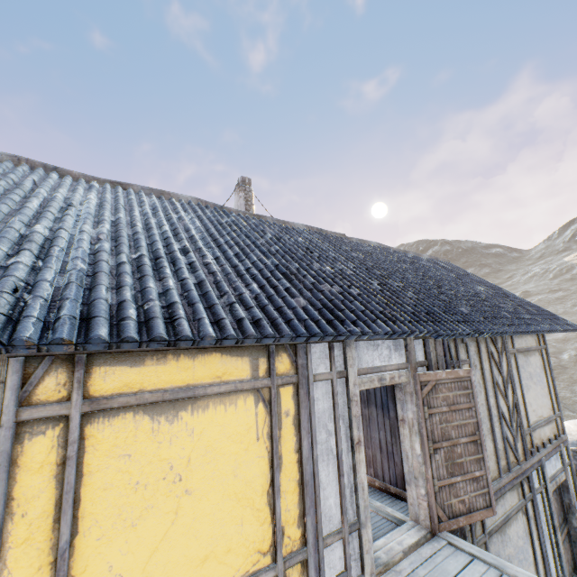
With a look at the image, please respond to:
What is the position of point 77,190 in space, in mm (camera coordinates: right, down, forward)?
(-3201, -1487, 4387)

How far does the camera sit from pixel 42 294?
2080 millimetres

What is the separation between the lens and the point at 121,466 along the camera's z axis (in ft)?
7.72

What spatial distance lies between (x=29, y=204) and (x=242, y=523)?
13.7 feet

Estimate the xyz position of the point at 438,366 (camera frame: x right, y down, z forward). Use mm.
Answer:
(2644, 1374, 5082)

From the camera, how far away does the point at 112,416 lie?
2383 millimetres

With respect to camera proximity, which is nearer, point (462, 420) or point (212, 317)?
point (212, 317)

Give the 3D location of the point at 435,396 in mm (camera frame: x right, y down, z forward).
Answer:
(2305, 1695, 4539)

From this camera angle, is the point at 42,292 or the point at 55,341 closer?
the point at 55,341

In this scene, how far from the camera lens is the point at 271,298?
130 inches

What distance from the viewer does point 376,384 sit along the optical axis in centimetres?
413

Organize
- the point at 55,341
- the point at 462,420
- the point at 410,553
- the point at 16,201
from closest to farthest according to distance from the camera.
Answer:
1. the point at 55,341
2. the point at 16,201
3. the point at 410,553
4. the point at 462,420

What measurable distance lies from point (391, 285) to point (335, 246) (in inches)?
74.7

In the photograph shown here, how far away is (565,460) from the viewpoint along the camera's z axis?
735 cm

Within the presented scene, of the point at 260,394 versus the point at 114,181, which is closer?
the point at 260,394

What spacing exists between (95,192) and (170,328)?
3.70 m

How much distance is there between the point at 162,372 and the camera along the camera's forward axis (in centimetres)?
265

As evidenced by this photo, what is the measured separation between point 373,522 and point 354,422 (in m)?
2.31

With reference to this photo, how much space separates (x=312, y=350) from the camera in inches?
144

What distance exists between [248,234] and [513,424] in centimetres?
686

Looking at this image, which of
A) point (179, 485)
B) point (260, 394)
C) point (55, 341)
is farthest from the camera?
point (260, 394)

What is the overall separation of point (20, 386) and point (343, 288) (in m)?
3.74

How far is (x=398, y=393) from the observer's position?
4703 millimetres
